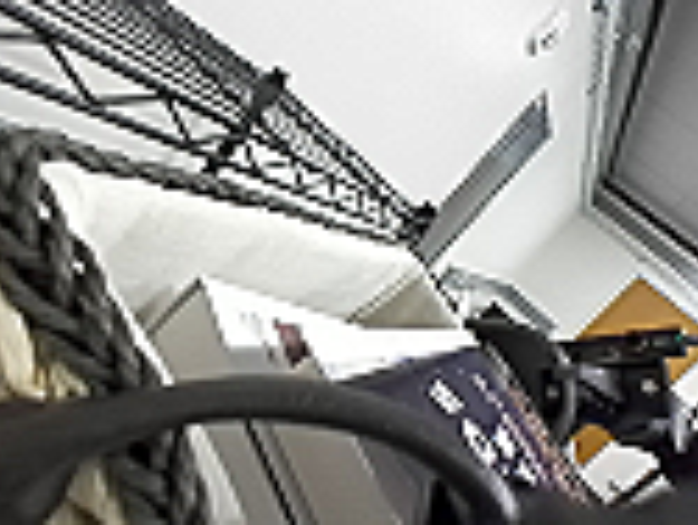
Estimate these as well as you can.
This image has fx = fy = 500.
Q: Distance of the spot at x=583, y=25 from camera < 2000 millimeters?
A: Yes.
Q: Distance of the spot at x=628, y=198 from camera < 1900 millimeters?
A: No.
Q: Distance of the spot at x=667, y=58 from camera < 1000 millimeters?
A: No.
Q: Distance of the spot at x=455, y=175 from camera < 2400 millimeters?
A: Yes.
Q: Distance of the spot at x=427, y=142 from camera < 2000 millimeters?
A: Yes.
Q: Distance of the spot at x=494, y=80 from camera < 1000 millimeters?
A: No.
